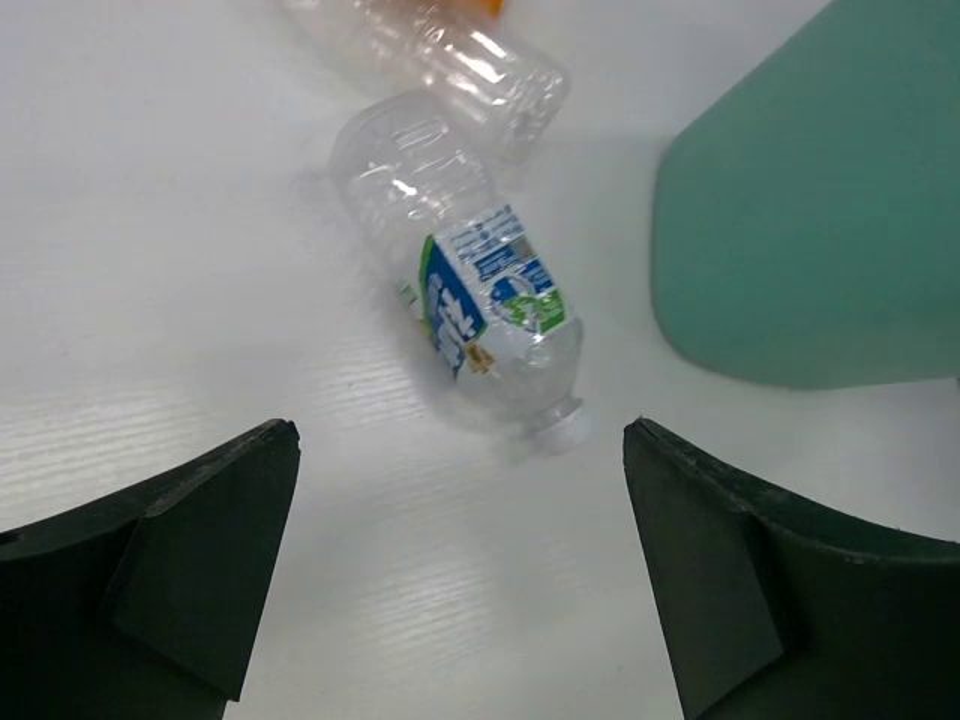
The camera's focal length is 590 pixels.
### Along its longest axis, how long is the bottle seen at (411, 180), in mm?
195 millimeters

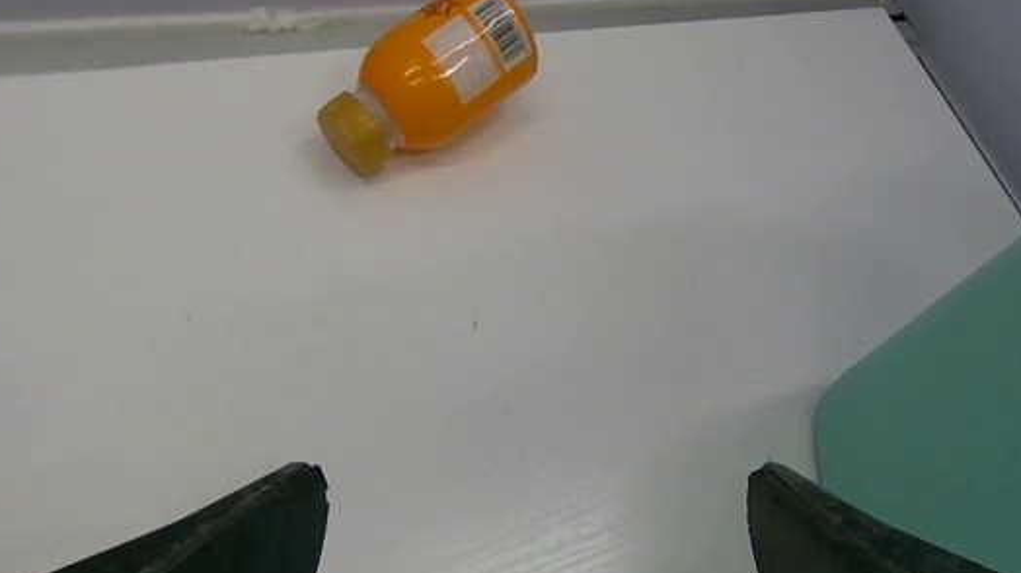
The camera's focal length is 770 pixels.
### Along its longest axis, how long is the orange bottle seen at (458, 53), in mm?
123 millimeters

